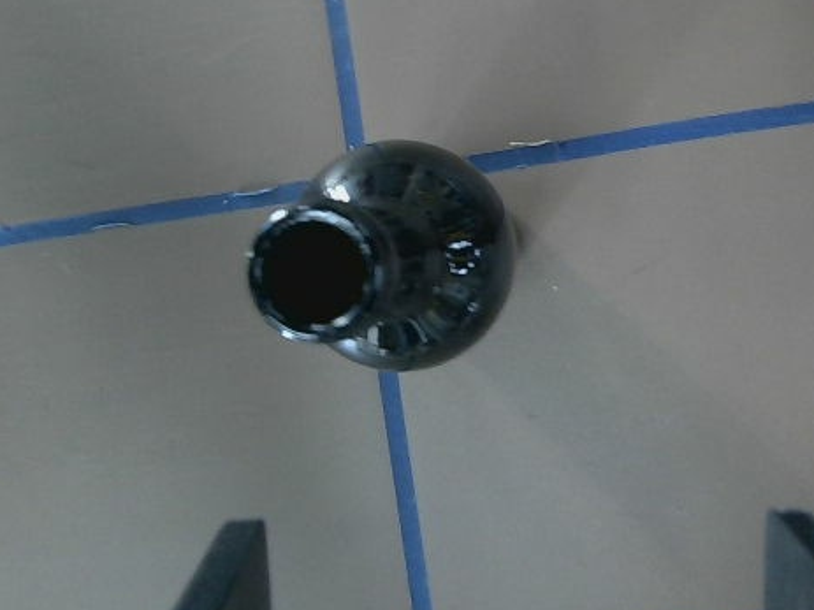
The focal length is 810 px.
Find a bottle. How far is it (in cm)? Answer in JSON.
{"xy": [385, 268], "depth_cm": 16.0}
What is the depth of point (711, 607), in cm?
39.3
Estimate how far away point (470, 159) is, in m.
0.400
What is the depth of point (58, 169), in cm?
42.2
